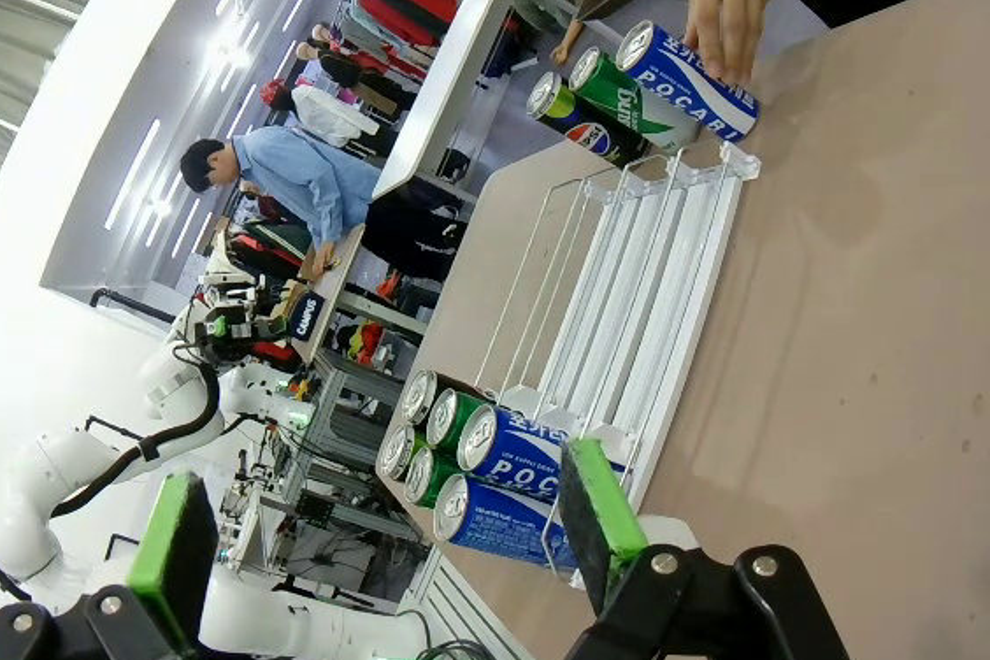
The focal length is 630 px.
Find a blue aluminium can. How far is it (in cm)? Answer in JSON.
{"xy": [508, 450], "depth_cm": 44.1}
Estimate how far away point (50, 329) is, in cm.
367.5
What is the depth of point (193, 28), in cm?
420.5
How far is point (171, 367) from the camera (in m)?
1.004
